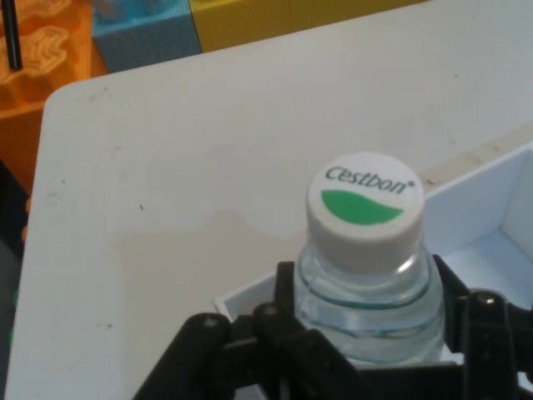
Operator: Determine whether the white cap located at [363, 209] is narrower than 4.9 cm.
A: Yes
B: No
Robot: A
